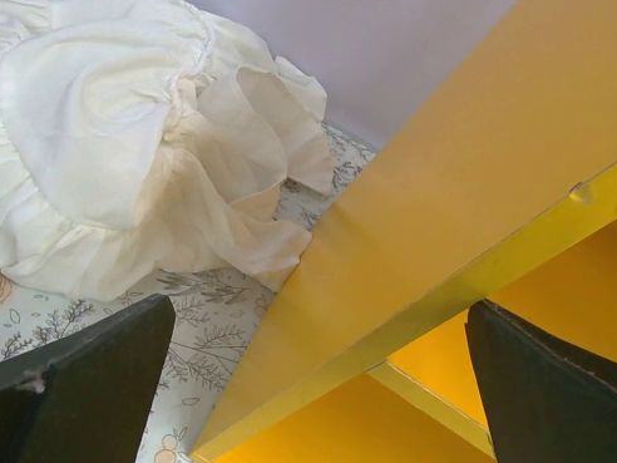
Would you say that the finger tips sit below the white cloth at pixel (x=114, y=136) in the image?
yes

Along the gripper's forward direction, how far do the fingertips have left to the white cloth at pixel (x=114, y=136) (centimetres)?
15.2 centimetres

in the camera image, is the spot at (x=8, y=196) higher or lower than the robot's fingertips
higher

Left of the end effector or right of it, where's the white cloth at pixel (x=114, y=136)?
left

